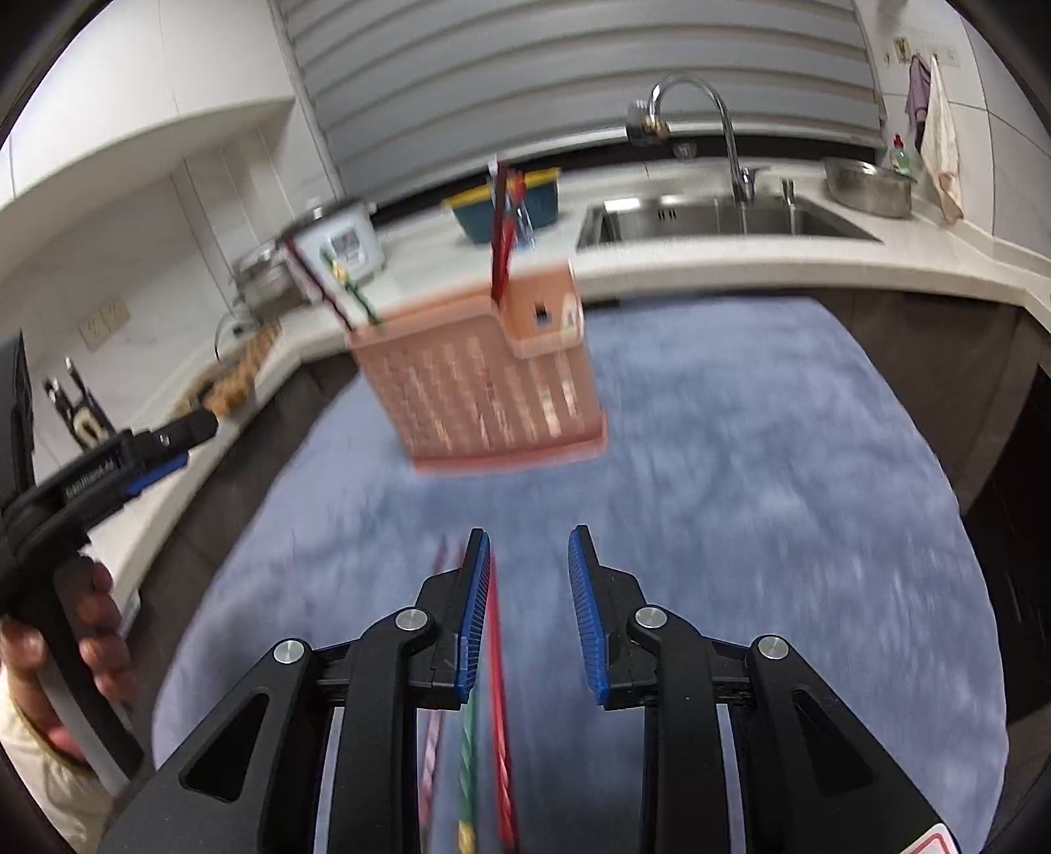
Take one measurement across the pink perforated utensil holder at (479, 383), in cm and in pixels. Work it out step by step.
Actual size ≈ 15.3 cm
Opposite edges: (458, 291), (496, 467)
Size in the image = sqrt((496 - 458)^2 + (467 - 291)^2) = 180 px
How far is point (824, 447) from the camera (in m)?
0.255
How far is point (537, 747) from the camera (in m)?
0.175
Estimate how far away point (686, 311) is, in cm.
47.6
